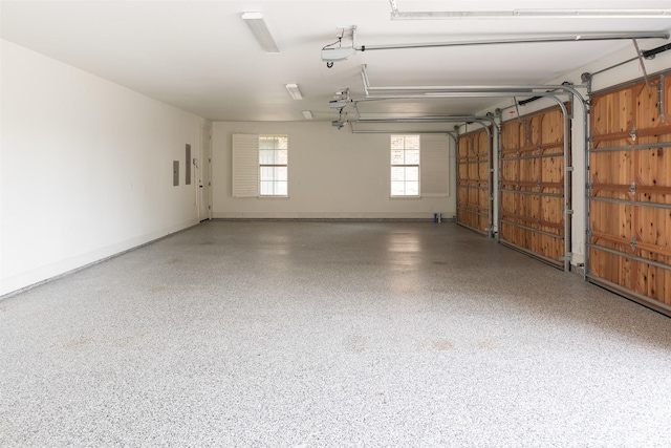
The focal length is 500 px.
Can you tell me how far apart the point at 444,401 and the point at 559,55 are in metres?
4.58

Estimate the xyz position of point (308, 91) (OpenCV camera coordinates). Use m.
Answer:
(-0.45, -2.24, 8.50)

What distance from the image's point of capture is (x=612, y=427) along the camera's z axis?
2379mm

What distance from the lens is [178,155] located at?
35.0 feet

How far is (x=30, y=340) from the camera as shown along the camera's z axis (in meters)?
3.75

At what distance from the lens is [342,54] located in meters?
4.72

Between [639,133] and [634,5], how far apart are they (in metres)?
1.32

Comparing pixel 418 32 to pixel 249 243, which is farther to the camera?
pixel 249 243

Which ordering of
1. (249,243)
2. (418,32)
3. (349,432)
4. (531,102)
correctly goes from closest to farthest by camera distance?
(349,432) → (418,32) → (531,102) → (249,243)

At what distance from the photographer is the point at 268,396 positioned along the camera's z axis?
2.76 m

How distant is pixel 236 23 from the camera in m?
4.64

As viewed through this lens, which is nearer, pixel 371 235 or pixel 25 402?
pixel 25 402

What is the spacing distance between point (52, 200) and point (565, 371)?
5.75m

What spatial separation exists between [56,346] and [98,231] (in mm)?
3954

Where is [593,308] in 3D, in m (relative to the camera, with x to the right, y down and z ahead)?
(2.39, 0.78, 4.64)

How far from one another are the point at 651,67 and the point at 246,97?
251 inches

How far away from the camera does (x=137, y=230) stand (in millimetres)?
8664

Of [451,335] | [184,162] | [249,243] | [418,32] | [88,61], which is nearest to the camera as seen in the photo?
[451,335]

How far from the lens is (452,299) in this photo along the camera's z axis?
497 cm

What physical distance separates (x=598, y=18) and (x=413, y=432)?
3.74 m

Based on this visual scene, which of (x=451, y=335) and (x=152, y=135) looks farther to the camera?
(x=152, y=135)

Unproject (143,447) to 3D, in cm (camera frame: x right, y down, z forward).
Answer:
(-85, 99, 222)

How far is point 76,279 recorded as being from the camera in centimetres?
601
